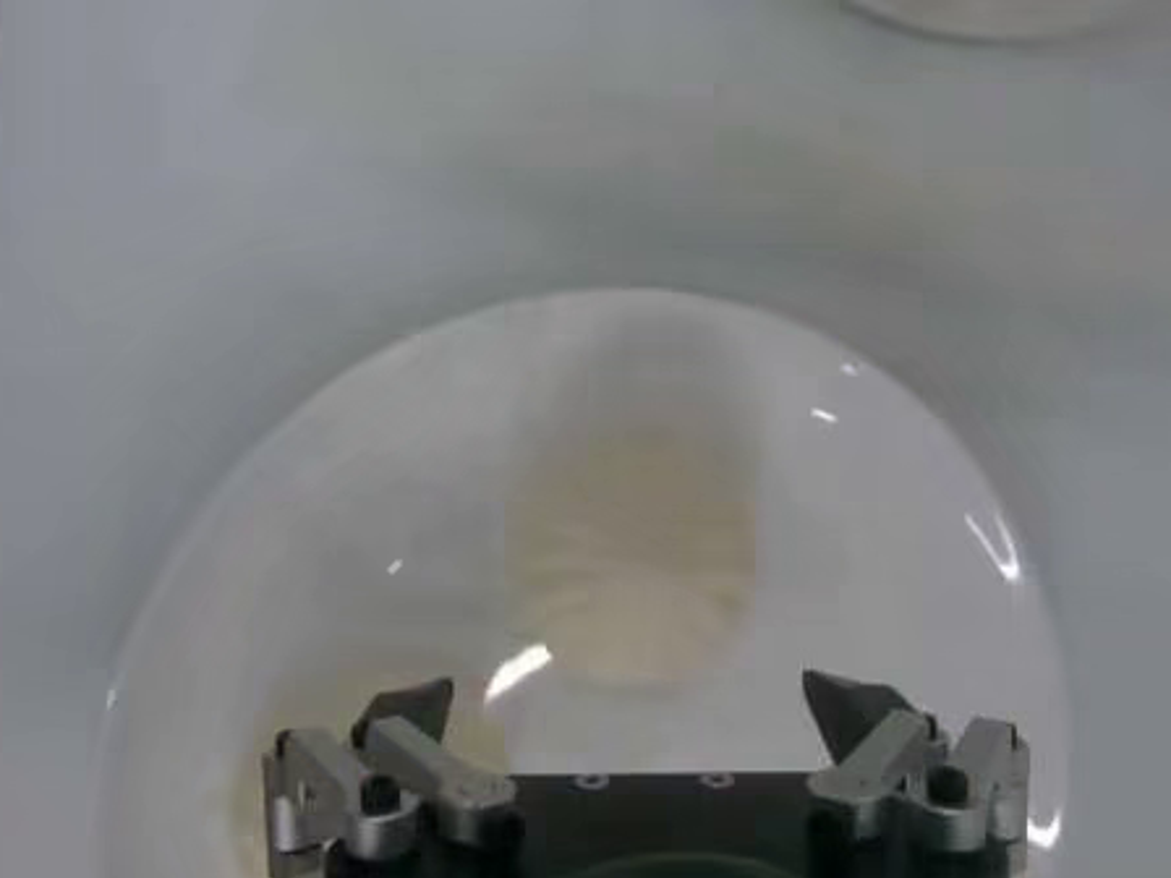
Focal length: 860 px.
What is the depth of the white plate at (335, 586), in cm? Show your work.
Real size ≈ 29.2 cm
Edges: (135, 631), (1045, 615)
Size in the image = √((1045 − 135)² + (631 − 615)²) = 910 px
Distance from the camera = focal length × real size ÷ size in the image = 860 × 29.2 ÷ 910 = 27.6 cm
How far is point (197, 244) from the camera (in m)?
0.259
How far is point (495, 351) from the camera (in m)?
0.255
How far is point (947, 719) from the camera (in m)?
0.306
